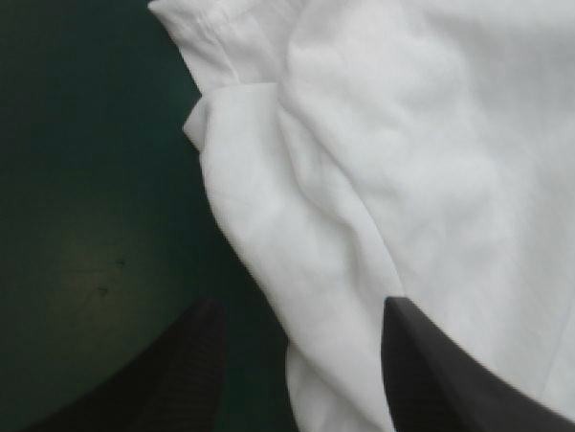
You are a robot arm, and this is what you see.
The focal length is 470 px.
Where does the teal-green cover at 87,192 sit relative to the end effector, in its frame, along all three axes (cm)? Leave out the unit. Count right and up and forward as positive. -9.6, 0.3, 10.1
